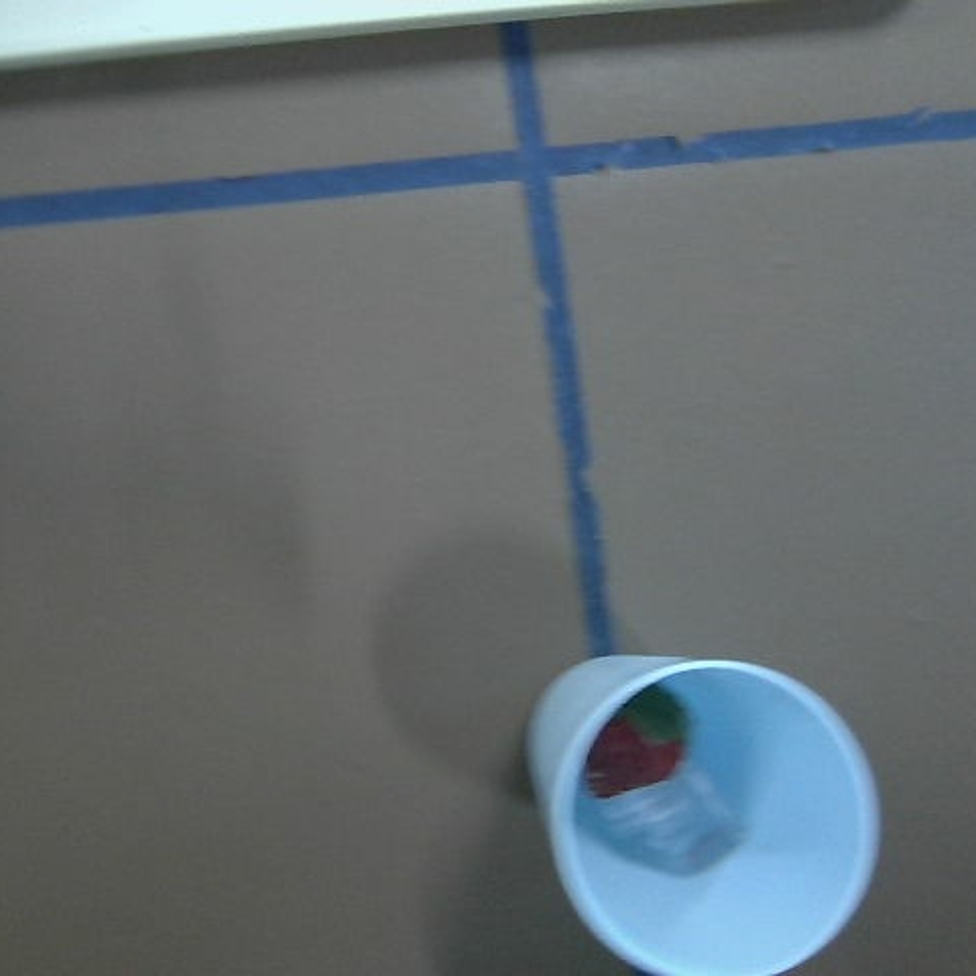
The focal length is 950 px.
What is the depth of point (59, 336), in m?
0.296
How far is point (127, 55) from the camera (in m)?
0.298
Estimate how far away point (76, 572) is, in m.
0.294
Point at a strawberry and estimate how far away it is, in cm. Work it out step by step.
Location: (639, 751)
Opposite edges: (594, 793), (680, 707)
Span in pixels = √((680 - 594)² + (793 - 707)²) = 122 px
True span ≈ 3.8 cm
Depth = focal length × true span / span in pixels = 950 × 3.8 / 122 = 29.6 cm
